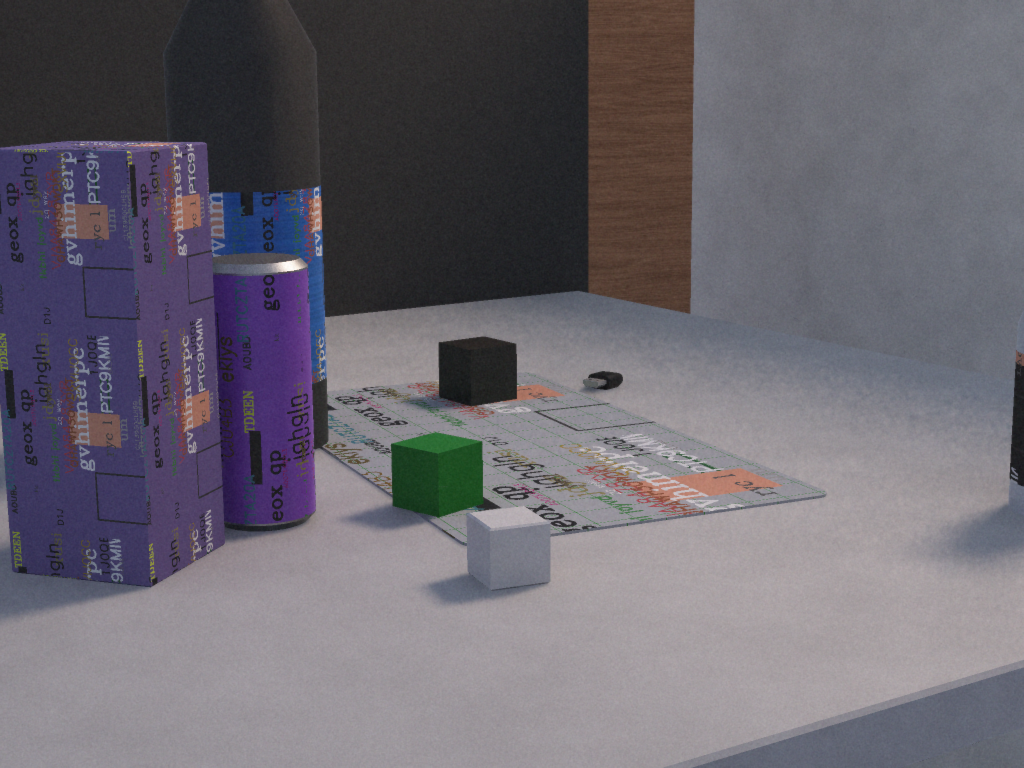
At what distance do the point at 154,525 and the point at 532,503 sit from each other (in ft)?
0.696

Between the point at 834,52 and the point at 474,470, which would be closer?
the point at 474,470

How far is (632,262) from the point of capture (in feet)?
11.277

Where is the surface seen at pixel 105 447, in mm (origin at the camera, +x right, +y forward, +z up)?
(-180, 733, -28)

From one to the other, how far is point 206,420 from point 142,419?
0.187 feet

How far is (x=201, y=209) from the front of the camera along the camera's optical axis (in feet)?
2.504

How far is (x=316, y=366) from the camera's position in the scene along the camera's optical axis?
0.980 metres

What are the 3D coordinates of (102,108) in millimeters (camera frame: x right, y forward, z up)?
(-332, 1339, 223)

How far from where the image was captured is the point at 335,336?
4.527 ft

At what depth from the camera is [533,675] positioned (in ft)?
2.078

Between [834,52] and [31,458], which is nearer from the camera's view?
[31,458]

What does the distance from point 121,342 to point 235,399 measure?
0.322 ft

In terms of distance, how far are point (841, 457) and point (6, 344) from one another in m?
0.477

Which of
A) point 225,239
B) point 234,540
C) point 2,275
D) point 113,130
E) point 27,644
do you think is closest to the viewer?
point 27,644

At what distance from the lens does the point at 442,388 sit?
112.6cm

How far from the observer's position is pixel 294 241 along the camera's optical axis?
95.2 centimetres

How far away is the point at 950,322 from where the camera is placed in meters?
1.428
